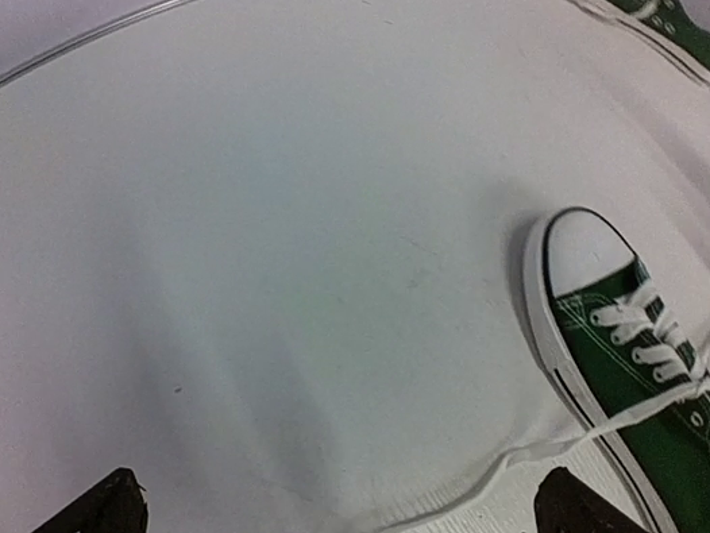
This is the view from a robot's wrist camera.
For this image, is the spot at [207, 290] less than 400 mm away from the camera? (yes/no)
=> Yes.
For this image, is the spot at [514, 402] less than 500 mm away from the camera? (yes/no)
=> Yes.
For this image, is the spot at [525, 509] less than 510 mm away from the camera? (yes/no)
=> Yes.
